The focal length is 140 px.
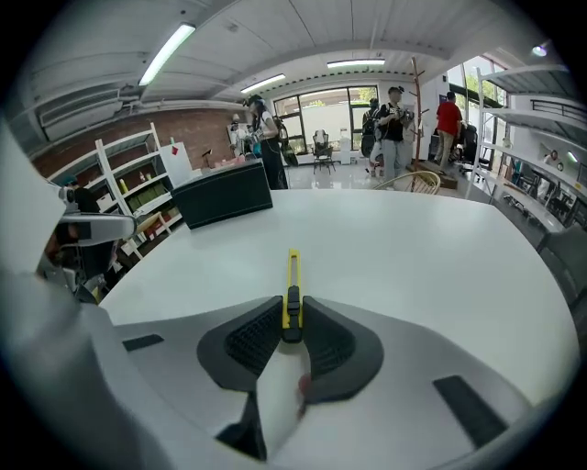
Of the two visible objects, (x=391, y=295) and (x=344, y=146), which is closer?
(x=391, y=295)

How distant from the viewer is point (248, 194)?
26.5 centimetres

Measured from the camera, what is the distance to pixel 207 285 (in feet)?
0.494

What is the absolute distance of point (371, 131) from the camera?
7.256 feet

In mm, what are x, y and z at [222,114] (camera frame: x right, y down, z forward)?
(-2277, -3701, 3268)

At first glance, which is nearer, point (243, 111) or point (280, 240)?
point (280, 240)

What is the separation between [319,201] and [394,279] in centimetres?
20.0

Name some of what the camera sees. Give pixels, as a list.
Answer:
- yellow utility knife (292, 275)

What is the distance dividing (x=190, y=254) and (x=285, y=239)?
168 millimetres

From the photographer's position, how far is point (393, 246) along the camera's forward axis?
0.503ft

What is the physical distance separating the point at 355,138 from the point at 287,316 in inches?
212.72

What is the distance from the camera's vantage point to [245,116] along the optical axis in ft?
13.362

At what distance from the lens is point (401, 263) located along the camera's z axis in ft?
0.431

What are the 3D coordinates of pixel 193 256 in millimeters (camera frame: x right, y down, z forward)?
(-169, 40, 198)

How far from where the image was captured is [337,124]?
3.797 meters

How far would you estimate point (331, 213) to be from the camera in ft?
0.774

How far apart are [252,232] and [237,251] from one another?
0.044m

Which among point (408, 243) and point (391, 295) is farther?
point (408, 243)
